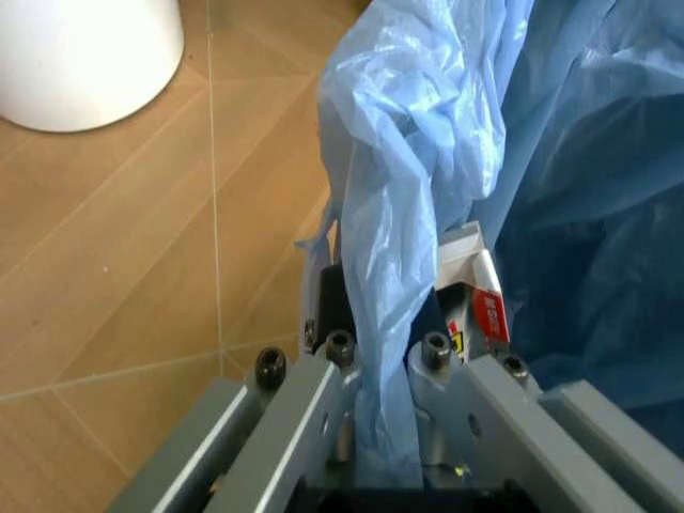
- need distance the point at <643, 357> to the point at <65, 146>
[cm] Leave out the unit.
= 74
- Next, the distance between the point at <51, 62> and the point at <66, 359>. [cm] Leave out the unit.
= 32
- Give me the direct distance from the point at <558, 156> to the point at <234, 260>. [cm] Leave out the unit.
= 43
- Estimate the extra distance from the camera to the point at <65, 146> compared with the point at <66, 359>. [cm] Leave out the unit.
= 12
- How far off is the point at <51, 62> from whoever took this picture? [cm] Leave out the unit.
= 49
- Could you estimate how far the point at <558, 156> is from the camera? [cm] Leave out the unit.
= 18
